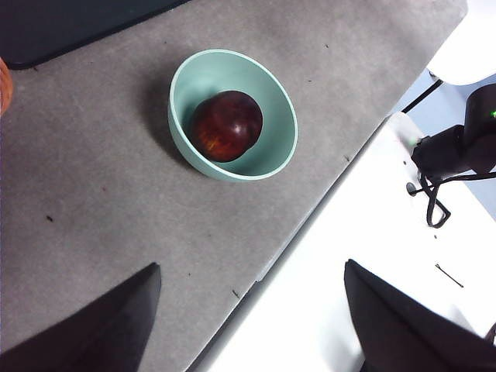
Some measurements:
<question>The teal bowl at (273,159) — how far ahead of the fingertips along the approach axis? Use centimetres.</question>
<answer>20.5 centimetres</answer>
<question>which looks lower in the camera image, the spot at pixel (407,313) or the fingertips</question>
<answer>the spot at pixel (407,313)</answer>
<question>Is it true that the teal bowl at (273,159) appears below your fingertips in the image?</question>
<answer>no</answer>
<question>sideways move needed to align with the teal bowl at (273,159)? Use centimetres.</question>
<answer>right: 1.7 centimetres</answer>
